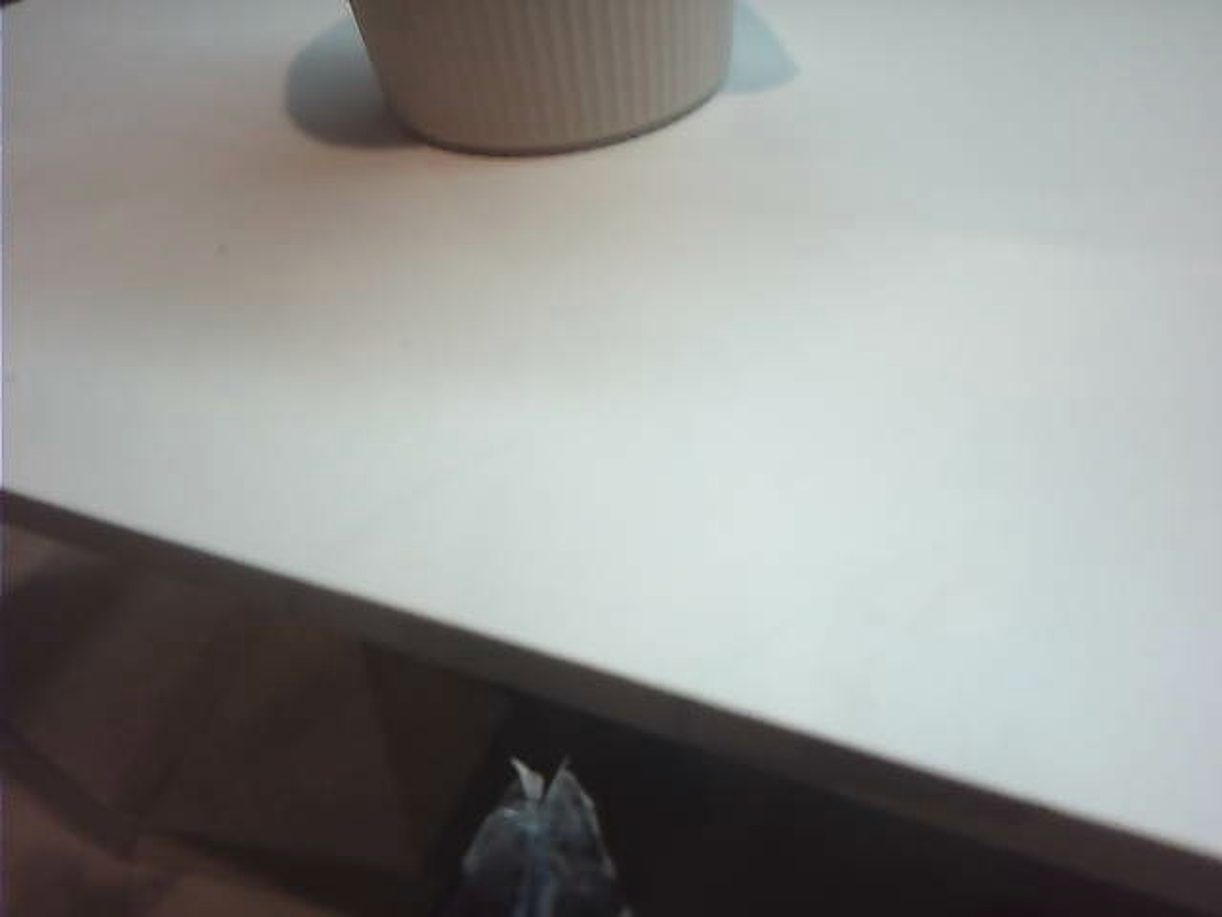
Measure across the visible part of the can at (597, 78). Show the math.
Real size ≈ 17.7 cm
Edges: (377, 78), (724, 78)
Size in the image = 724 − 377 = 347 px
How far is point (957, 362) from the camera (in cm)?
28.0
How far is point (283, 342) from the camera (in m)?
0.33
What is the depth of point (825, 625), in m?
0.21
